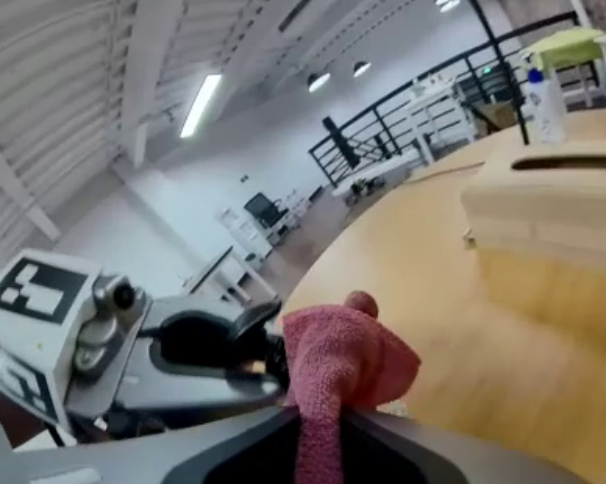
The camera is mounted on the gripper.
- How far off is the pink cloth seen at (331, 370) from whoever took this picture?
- Looks like 0.089 m.
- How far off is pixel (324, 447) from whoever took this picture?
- Looks like 0.068 m.
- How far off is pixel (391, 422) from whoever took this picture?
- Looks like 0.068 m.
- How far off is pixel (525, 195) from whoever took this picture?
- Looks like 0.174 m.
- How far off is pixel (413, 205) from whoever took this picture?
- Looks like 0.448 m.
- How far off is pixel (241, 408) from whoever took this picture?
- Looks like 0.101 m.
